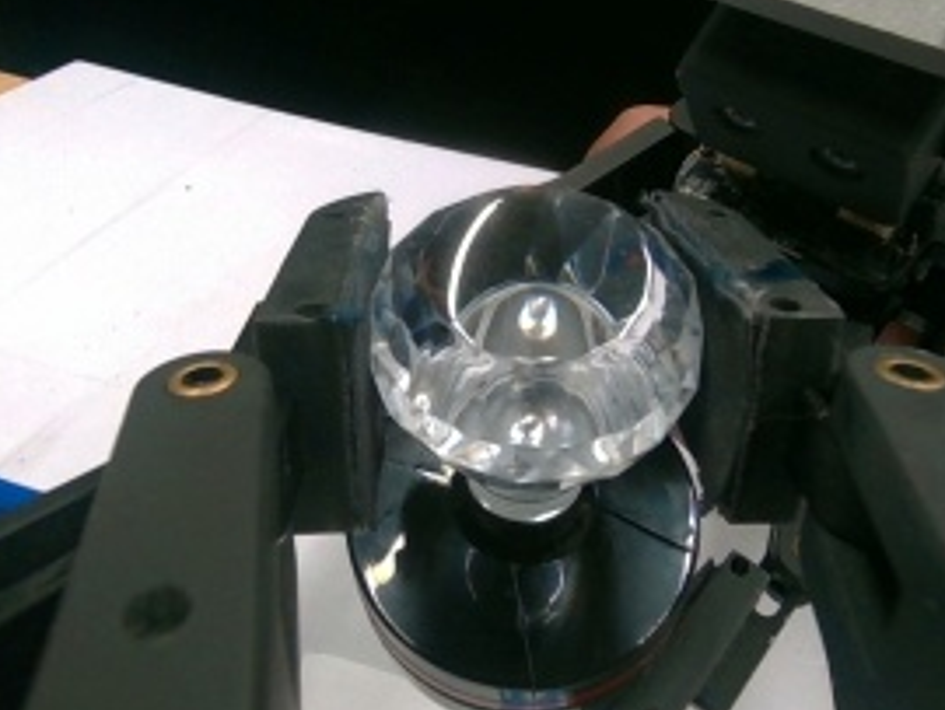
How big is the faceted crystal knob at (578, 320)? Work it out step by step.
Real size: about 4.0 cm
Edge pixels: (387, 401), (687, 274)
Apparent size = sqrt((687 - 387)^2 + (401 - 274)^2) = 326 px
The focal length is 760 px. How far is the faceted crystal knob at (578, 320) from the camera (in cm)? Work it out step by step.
Depth = focal length * real size / apparent size = 760 * 4.0 / 326 = 9.3 cm
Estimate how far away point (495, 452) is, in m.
0.085
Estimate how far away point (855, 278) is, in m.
0.140
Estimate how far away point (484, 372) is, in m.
0.086
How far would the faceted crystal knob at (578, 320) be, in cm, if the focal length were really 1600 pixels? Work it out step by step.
Depth = focal length * real size / apparent size = 1600 * 4.0 / 326 = 19.6 cm
